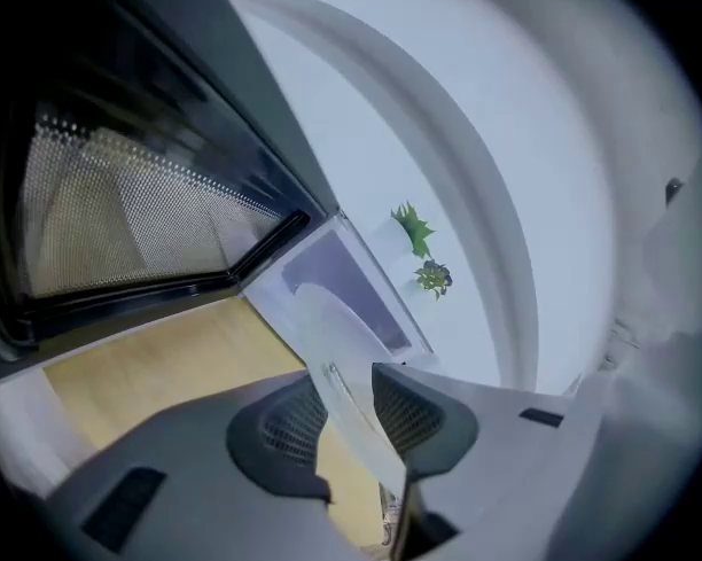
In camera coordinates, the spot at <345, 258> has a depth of 11.5 inches.
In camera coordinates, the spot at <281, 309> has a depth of 12.7 inches.
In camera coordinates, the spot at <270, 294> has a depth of 12.3 inches.
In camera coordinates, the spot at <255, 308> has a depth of 12.6 inches.
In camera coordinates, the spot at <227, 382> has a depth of 7.5 inches.
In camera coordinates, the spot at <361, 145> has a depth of 20.9 inches.
